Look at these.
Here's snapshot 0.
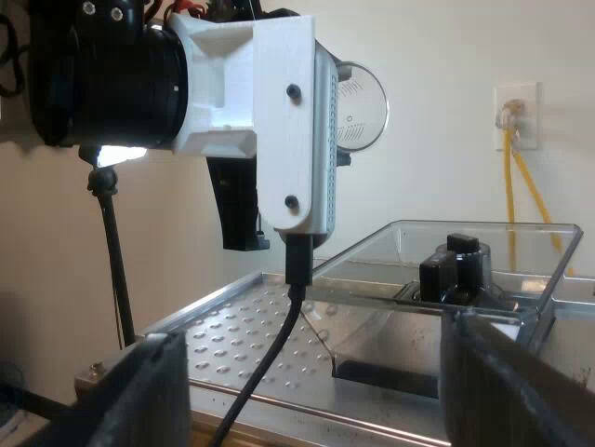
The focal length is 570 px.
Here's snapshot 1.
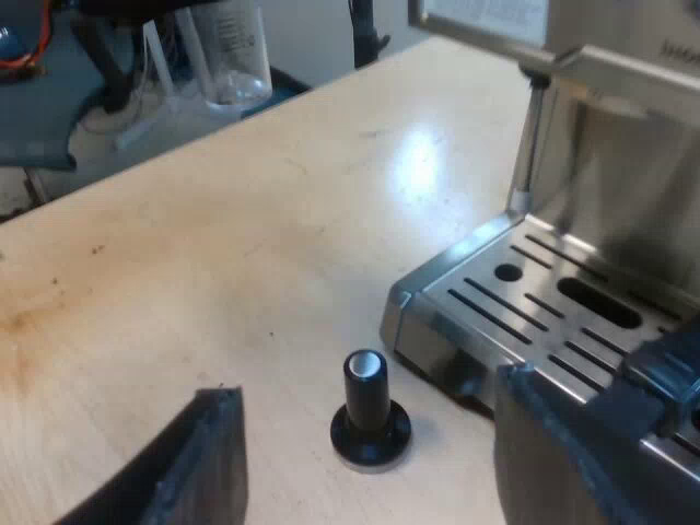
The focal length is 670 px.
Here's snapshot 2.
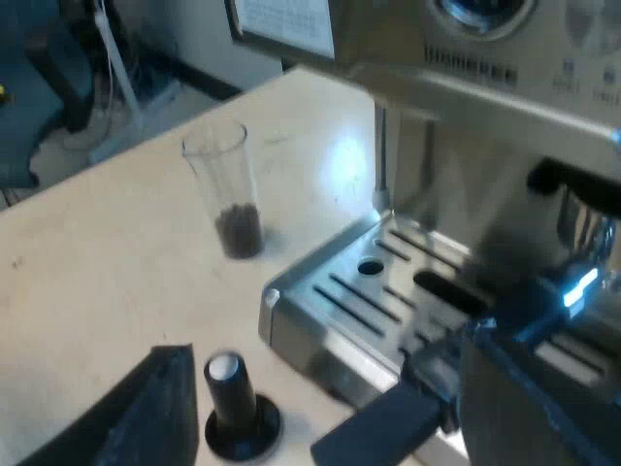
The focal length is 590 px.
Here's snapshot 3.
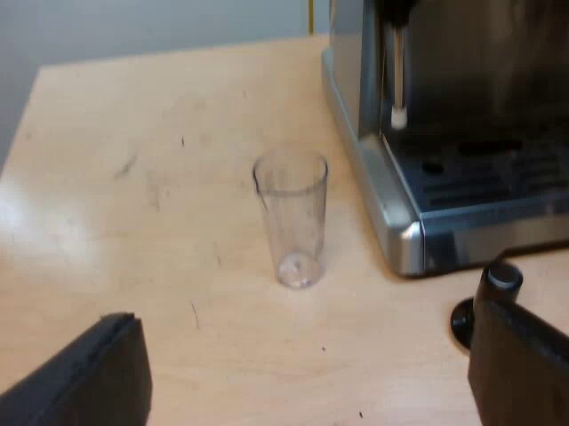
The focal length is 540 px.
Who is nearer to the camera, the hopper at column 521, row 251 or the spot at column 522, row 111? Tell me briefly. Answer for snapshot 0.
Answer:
The hopper at column 521, row 251, it seems.
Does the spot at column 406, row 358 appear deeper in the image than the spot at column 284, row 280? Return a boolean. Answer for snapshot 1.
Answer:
False
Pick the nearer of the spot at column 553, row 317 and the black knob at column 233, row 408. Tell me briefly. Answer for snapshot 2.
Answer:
The spot at column 553, row 317 is the nearer one.
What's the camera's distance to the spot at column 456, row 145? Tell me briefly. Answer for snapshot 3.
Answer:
Somewhere near 46.2 cm.
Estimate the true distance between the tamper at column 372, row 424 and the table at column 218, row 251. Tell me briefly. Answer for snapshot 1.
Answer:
The distance is about 24.0 cm.
